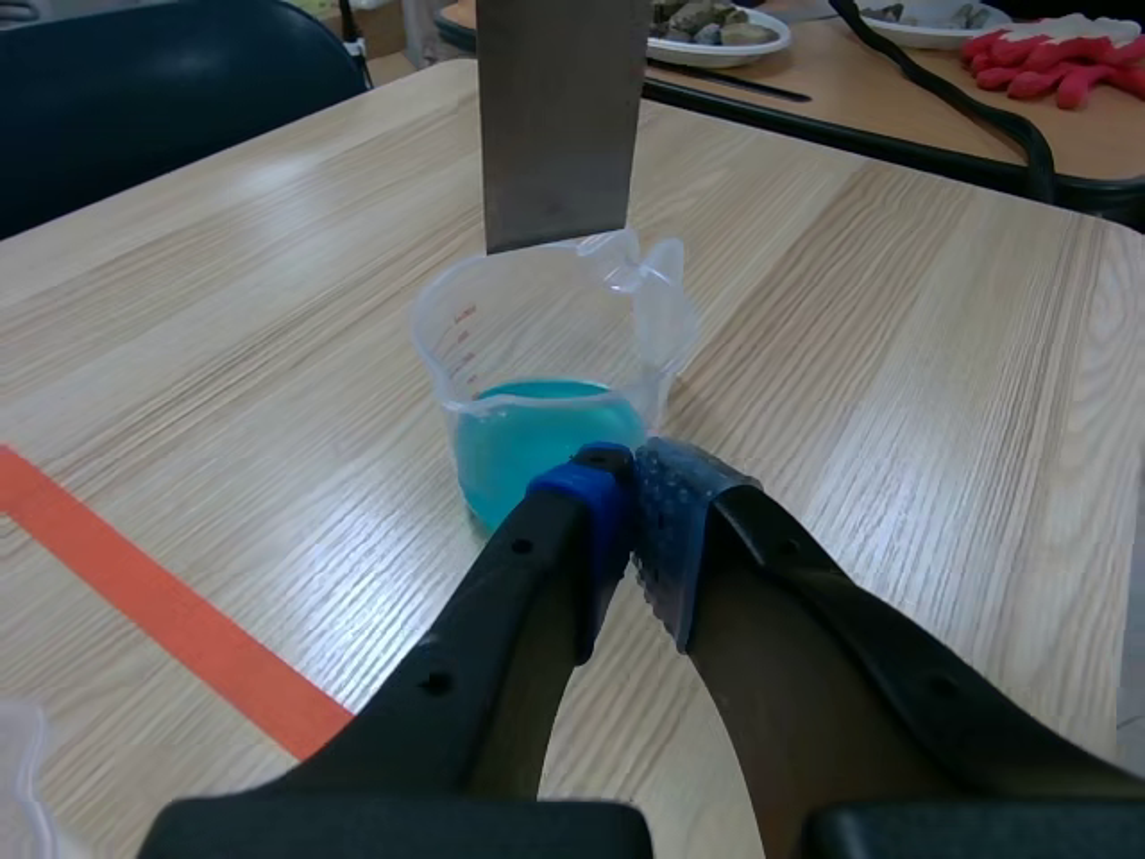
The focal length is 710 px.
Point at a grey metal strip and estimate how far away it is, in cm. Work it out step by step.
Position in the image: (557, 106)
Edge pixels: (482, 127), (636, 127)
Apparent span = 636 - 482 = 154 px
Actual span ≈ 4.2 cm
Depth = focal length · actual span / apparent span = 710 · 4.2 / 154 = 19.4 cm
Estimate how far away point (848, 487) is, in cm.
29.9
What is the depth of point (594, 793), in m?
0.21
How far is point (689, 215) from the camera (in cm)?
46.4
